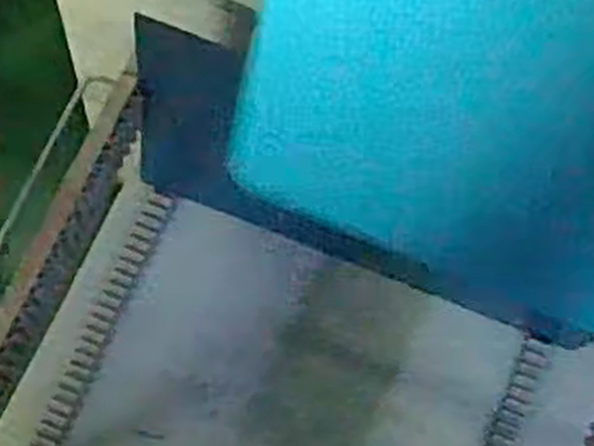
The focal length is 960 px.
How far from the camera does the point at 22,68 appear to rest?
5.376 feet

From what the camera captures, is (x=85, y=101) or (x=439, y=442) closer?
(x=85, y=101)

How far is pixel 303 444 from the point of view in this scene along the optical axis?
3.577ft

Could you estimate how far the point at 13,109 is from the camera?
165.6 centimetres

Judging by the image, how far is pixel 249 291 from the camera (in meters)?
1.102

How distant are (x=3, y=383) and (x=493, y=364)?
535 millimetres

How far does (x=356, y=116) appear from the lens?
3.045 ft

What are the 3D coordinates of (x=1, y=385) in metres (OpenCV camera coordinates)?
(-0.248, 0.136, 0.780)

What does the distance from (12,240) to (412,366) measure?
485 mm

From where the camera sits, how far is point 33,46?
162.8 cm

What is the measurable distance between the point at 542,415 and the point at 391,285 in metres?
0.210

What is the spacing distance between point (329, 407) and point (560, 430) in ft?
0.810

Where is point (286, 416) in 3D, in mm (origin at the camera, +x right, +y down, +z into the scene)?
(-11, 223, 1098)

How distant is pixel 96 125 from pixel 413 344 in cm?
44.9

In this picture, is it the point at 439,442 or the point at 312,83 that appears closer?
the point at 312,83

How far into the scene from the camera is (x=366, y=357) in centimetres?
109.3

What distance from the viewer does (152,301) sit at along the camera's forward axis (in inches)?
42.41

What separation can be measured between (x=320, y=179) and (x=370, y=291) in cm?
17.2

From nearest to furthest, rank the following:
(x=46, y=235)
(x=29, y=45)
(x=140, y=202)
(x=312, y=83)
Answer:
(x=46, y=235)
(x=312, y=83)
(x=140, y=202)
(x=29, y=45)

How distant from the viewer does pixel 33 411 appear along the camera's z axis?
97.5 cm

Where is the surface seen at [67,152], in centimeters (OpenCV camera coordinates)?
(-20.5, -6.3, 84.9)

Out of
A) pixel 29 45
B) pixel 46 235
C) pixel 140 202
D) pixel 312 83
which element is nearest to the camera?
pixel 46 235

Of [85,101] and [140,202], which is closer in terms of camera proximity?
[85,101]
